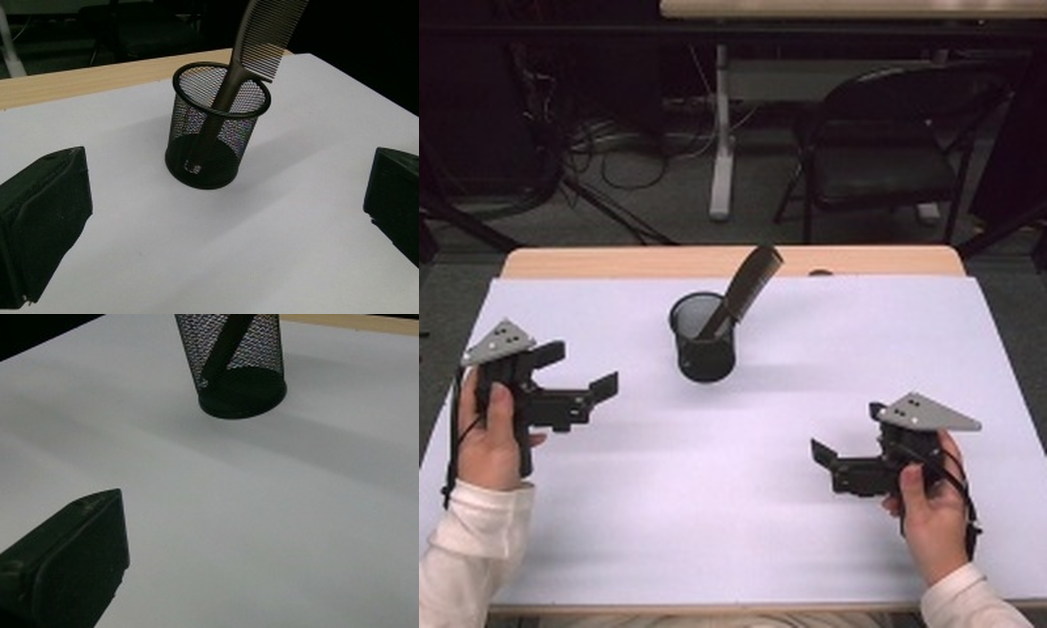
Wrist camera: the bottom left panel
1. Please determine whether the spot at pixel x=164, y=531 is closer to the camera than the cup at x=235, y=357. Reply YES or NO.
YES
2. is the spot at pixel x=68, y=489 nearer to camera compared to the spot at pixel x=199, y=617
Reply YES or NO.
NO
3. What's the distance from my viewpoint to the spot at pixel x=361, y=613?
approx. 157 mm
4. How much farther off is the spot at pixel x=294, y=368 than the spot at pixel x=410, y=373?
approx. 50 mm
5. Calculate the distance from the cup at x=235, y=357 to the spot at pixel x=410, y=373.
approx. 163 mm
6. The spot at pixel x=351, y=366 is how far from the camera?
approx. 319 mm
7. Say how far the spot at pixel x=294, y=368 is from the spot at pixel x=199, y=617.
approx. 258 mm
